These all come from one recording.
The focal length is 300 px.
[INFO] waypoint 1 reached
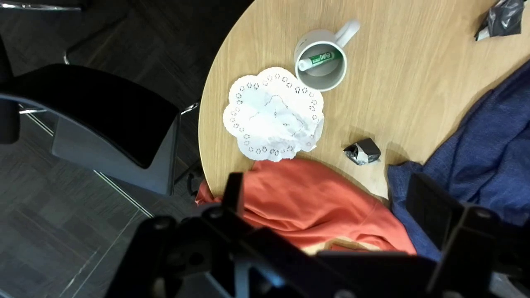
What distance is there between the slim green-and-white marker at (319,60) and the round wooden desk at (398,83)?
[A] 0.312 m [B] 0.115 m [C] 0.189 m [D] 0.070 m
[C]
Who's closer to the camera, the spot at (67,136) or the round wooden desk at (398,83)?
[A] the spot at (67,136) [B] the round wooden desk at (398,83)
[B]
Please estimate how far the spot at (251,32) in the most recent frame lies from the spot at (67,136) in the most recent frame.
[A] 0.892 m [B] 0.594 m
[A]
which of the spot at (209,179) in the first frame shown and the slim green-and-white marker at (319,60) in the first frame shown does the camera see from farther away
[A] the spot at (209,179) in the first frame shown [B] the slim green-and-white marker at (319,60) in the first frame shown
[A]
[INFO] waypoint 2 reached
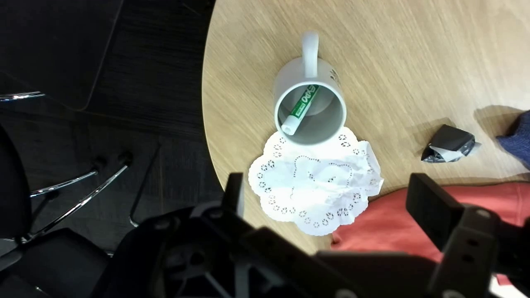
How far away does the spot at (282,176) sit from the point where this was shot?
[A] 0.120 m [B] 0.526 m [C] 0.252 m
[B]
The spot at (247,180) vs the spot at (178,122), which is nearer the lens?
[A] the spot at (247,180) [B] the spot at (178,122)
[A]
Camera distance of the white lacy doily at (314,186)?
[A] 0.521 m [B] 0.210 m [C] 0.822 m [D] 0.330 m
[A]
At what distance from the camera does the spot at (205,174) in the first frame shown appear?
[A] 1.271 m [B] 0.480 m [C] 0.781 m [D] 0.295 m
[C]
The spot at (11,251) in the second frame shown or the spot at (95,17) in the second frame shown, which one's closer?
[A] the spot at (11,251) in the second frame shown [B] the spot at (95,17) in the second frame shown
[B]
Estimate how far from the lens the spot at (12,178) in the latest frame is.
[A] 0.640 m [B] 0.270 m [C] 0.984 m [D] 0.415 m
[C]
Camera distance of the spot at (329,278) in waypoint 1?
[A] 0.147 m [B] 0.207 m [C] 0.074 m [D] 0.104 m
[C]
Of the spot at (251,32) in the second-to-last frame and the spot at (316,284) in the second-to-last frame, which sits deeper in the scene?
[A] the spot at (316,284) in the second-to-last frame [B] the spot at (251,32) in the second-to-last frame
[B]
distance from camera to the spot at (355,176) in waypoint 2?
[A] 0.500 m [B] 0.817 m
[A]
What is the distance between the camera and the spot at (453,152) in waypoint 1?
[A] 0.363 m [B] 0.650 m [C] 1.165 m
[B]
